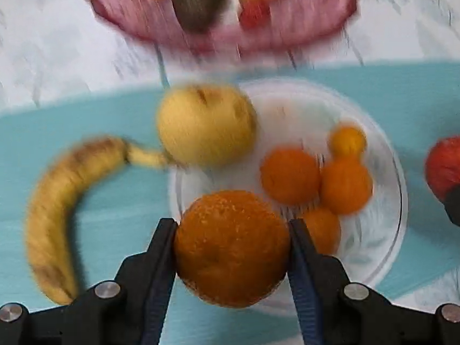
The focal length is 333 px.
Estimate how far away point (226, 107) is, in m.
0.221
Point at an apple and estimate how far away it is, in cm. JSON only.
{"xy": [459, 166], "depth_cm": 11.1}
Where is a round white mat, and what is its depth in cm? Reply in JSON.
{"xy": [390, 178], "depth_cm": 27.0}
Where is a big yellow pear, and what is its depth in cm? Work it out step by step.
Pixel: (206, 124)
Endpoints: (156, 126), (257, 126)
Span in pixels = 257 - 156 = 101 px
Real span ~ 6.9 cm
Depth = focal length * real span / span in pixels = 333 * 6.9 / 101 = 22.7 cm
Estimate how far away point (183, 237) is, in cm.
10.2
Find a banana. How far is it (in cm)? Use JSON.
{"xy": [61, 194], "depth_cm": 21.4}
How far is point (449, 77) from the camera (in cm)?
33.8
